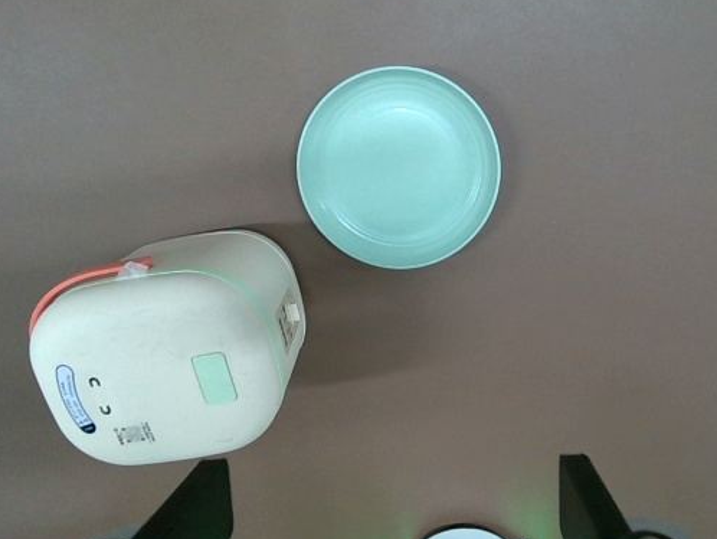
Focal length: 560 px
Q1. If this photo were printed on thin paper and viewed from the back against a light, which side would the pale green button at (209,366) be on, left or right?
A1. right

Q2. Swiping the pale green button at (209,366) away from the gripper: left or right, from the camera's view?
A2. left

